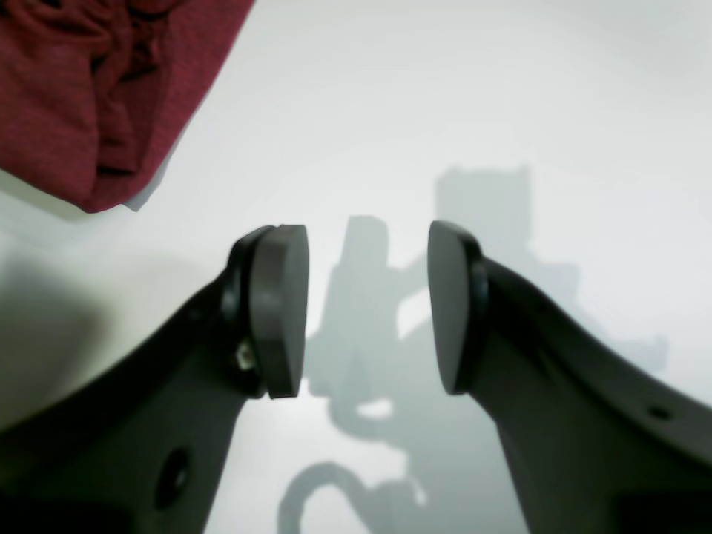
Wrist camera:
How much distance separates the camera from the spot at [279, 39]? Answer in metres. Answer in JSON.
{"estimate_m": 0.190}

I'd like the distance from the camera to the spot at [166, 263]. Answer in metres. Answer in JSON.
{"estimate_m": 0.187}

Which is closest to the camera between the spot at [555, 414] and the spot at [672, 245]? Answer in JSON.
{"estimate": "spot at [555, 414]"}

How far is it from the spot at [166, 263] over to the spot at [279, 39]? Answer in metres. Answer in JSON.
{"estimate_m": 0.116}

